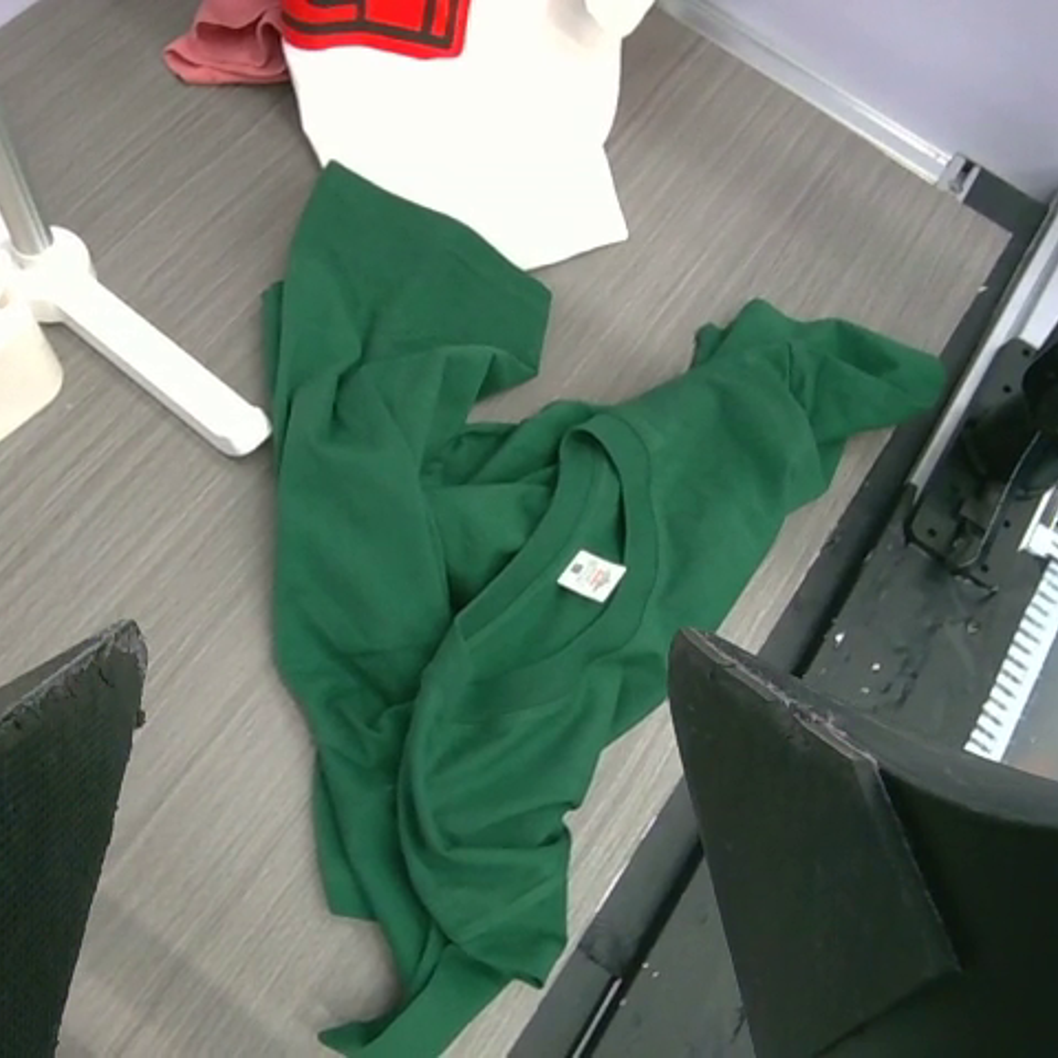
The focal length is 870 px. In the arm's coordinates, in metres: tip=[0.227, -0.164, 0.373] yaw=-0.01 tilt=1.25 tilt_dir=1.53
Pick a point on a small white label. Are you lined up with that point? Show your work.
Small white label: pixel (591, 574)
Spot straight below the gripper: (369, 796)
Gap right in the image ≈ 0.125 m
Gap up in the image ≈ 0.122 m
Image right, in the arm's axes = (cos(yaw), sin(yaw)) = (cos(-0.01), sin(-0.01)) = (1.000, -0.010)
Image up, in the arm's axes = (-sin(yaw), cos(yaw)) = (0.010, 1.000)
Move = gap right × image right + gap up × image up = 0.125 × (1.000, -0.010) + 0.122 × (0.010, 1.000) = (0.126, 0.121) m
Goal = tip + move = (0.227, -0.164) + (0.126, 0.121) = (0.353, -0.043) m
Distance to move = √(0.126² + 0.121²) = 0.175 m
Lined up (within 0.02 m)? 0.175 ≥ 0.02, so no
